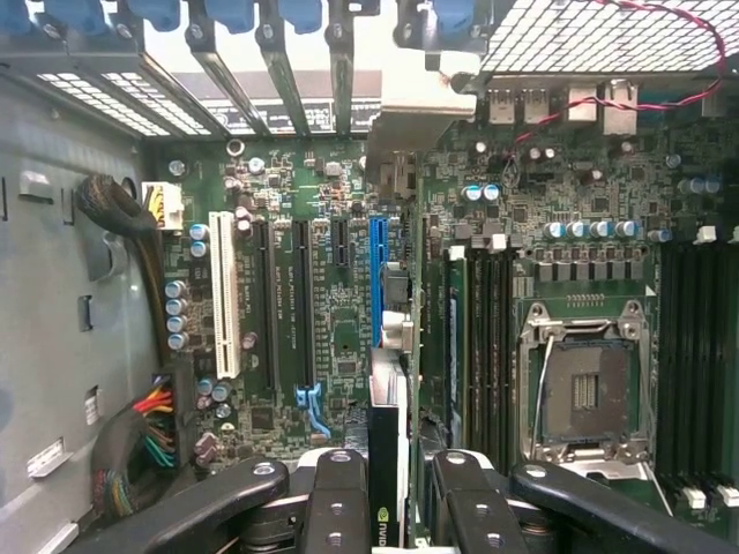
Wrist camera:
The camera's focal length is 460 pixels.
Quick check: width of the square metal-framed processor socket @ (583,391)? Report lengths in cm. roughly 7.6 centimeters
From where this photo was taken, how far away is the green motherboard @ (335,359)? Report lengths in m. Roughly 0.252 meters from the viewpoint.
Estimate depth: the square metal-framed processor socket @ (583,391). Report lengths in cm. It's 25.8 centimeters away.
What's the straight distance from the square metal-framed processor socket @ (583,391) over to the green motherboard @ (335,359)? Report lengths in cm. My estimate is 14.3 centimeters.
